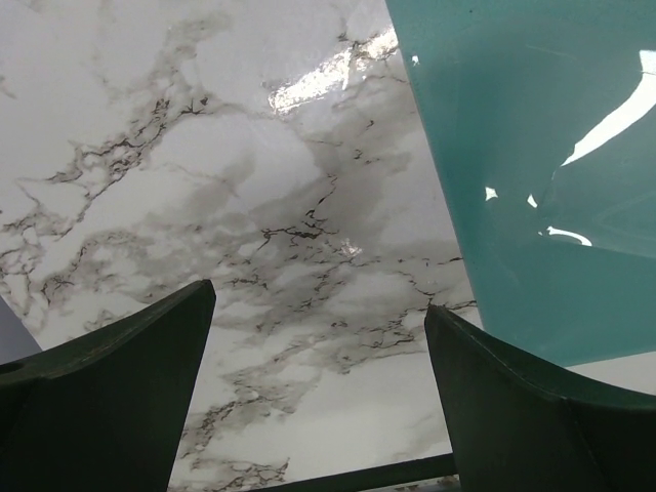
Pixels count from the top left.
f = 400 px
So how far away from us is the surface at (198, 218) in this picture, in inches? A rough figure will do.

8 inches.

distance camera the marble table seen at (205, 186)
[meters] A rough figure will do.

0.19 meters.

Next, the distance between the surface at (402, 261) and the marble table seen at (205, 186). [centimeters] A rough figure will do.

10 centimeters.

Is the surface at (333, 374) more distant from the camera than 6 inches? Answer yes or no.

Yes.

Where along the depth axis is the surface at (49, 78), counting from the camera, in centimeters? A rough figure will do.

18 centimeters.

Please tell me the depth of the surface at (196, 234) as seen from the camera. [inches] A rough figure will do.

8 inches.

